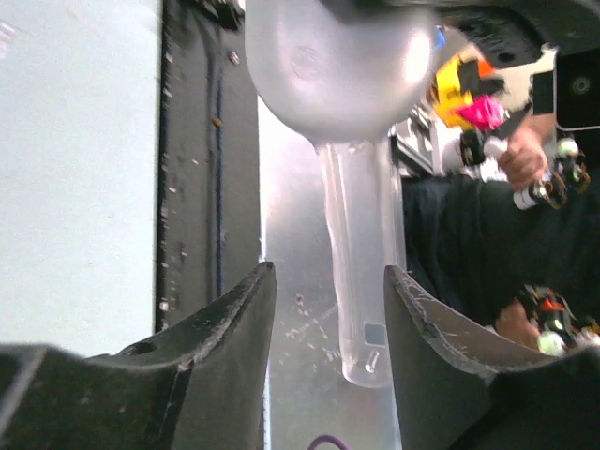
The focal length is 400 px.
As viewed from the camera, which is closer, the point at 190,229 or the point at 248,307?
the point at 248,307

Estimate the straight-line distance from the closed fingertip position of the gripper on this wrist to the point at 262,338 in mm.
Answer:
39

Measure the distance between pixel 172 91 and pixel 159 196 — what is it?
0.315 feet

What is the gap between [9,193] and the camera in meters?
0.25

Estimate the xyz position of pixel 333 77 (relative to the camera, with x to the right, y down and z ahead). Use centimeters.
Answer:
(1.0, -4.3, 11.7)

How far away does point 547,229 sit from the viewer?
2.682 ft

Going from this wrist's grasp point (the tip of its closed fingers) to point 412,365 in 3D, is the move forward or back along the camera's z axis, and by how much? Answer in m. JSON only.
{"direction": "back", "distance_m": 0.053}

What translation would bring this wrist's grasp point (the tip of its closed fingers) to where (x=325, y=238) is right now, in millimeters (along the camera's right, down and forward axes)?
(25, 0, 399)

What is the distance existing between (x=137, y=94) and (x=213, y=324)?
0.29 meters

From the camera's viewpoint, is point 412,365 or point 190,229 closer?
point 412,365

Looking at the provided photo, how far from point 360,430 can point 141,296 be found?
0.41 m

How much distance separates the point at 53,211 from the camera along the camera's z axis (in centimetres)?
27.2

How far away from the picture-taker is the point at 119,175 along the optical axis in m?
0.31

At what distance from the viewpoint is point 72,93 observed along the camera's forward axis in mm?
291

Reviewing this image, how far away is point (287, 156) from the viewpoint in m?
0.49

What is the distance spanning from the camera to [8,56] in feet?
0.86

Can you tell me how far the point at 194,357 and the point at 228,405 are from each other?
0.063 ft

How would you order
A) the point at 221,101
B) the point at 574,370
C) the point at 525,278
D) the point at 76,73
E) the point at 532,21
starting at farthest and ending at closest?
the point at 525,278
the point at 221,101
the point at 76,73
the point at 532,21
the point at 574,370

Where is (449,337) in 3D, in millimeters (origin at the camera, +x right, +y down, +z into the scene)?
(31, 23, 80)

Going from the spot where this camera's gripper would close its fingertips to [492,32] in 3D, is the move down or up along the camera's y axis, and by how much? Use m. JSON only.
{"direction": "up", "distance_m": 0.097}

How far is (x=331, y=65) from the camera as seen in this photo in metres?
0.12

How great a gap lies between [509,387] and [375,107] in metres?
0.10

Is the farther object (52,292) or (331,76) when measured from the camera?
(52,292)

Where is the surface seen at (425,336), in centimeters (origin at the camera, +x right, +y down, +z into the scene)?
(2.7, 2.3, 8.3)

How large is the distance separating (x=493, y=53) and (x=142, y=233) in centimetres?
27.0

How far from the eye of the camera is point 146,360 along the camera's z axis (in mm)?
69

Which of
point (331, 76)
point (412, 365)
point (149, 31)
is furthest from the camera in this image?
point (149, 31)
